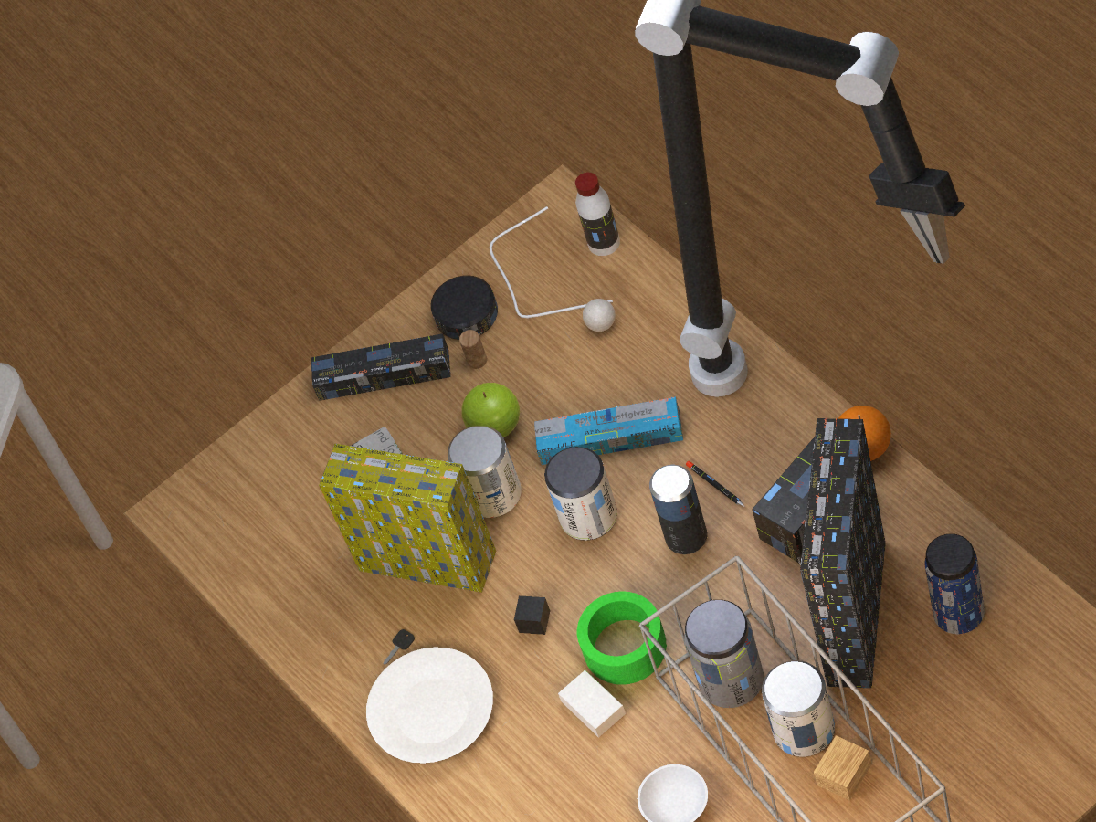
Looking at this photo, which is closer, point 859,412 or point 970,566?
point 970,566

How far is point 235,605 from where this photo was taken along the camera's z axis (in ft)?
12.640

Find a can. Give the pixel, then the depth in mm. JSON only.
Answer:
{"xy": [798, 708], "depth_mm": 3502}

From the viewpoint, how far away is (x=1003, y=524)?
445.4 centimetres

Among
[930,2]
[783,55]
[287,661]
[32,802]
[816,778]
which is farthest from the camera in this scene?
[930,2]

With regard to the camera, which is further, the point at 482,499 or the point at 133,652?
the point at 133,652

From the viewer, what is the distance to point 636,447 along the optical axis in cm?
386.8

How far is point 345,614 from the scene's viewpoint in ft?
12.516

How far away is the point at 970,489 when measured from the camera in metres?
4.497

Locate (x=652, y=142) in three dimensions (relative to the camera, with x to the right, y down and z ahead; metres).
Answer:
(0.170, -0.438, 4.963)

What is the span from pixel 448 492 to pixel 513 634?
228 mm

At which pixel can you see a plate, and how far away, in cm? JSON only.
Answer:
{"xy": [429, 704], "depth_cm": 371.7}

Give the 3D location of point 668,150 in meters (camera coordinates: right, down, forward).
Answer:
(0.137, -0.298, 3.489)

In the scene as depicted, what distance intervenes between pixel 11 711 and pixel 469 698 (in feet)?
3.746

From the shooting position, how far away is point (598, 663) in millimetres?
3657

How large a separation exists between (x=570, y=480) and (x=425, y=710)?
0.331 metres

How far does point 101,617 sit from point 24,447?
36.2cm

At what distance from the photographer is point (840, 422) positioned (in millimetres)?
3499

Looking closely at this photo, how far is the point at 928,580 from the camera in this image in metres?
3.567
